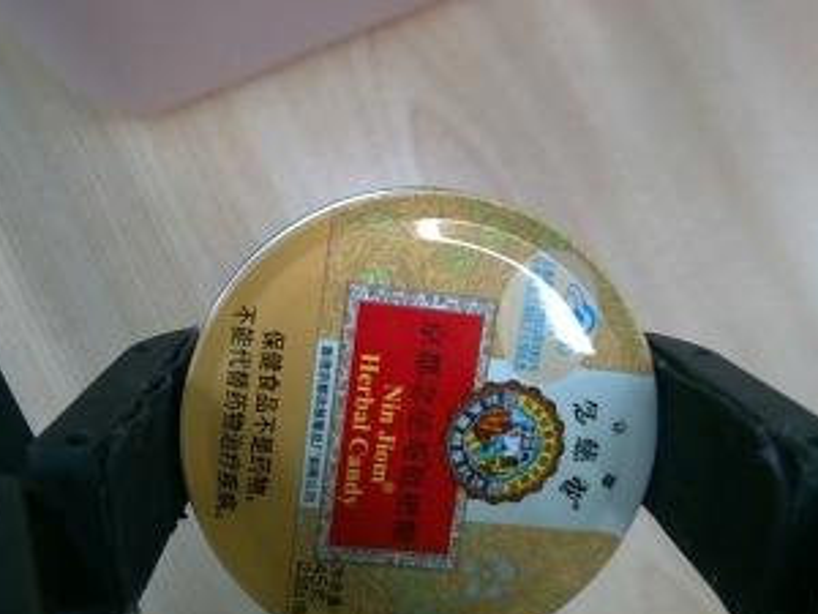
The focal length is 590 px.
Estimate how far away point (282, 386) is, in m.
0.078
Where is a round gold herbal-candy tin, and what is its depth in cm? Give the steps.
Pixel: (421, 391)
Endpoints: (184, 420), (655, 420)
Size in the image = 655 - 184 = 471 px
Physical size ≈ 6.4 cm
Depth = focal length · physical size / size in the image = 590 · 6.4 / 471 = 8.0 cm
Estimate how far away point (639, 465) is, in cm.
8.1
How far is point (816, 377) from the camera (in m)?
0.178
